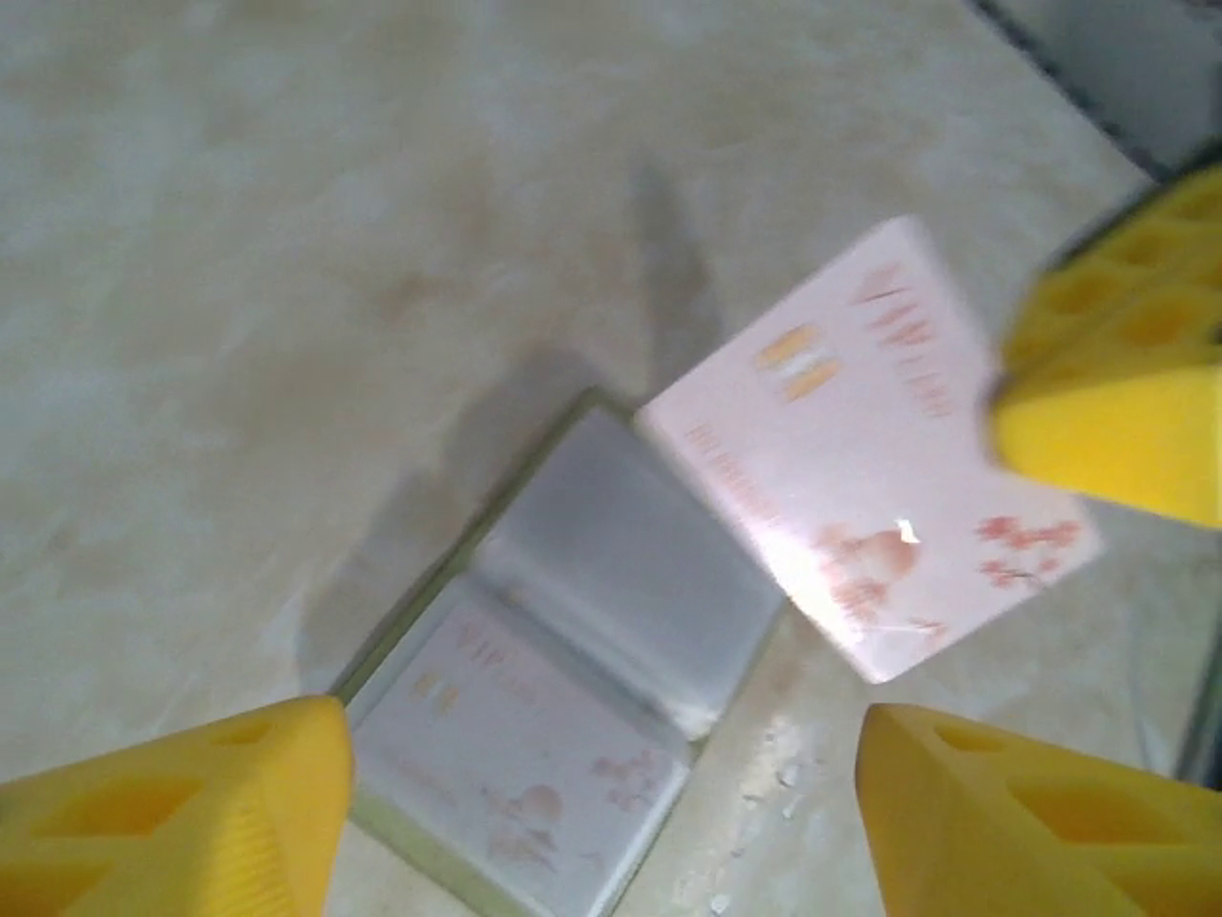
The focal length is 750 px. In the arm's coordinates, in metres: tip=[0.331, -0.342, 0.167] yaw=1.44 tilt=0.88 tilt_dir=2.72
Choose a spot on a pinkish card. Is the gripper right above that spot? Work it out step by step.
Pinkish card: pixel (879, 480)
Spot straight below the gripper: (443, 746)
Gap right in the image: about 0.058 m
Gap up in the image: about 0.046 m
Image right, in the arm's axes = (cos(yaw), sin(yaw)) = (cos(1.44), sin(1.44)) = (0.130, 0.991)
Image up, in the arm's axes = (-sin(yaw), cos(yaw)) = (-0.991, 0.130)
Move = gap right * image right + gap up * image up = 0.058 * (0.130, 0.991) + 0.046 * (-0.991, 0.130) = (-0.038, 0.063) m
New position = tip + move = (0.331, -0.342) + (-0.038, 0.063) = (0.293, -0.279) m
Distance to move = sqrt((-0.038)^2 + 0.063^2) = 0.074 m
Lined up (within 0.02 m)? 0.074 >= 0.02, so no
